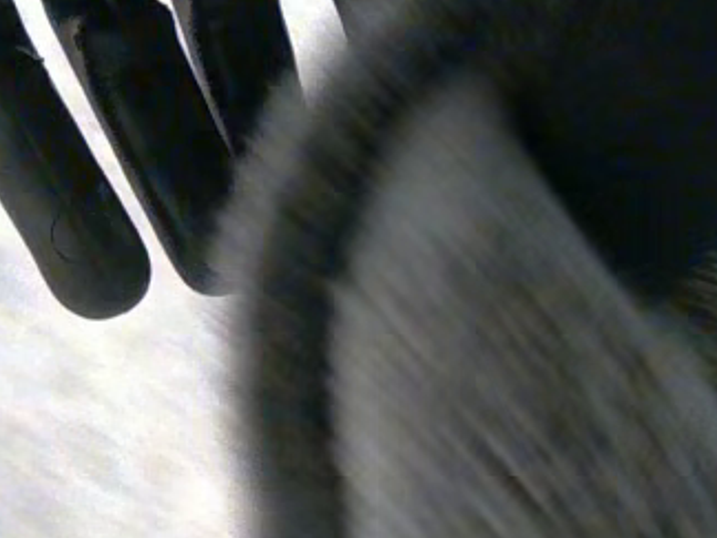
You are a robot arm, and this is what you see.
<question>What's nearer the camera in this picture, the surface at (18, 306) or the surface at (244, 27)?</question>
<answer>The surface at (244, 27)</answer>
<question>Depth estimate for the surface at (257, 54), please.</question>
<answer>5.8 inches</answer>
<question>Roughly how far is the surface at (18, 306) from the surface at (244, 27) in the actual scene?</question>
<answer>20.5 inches</answer>
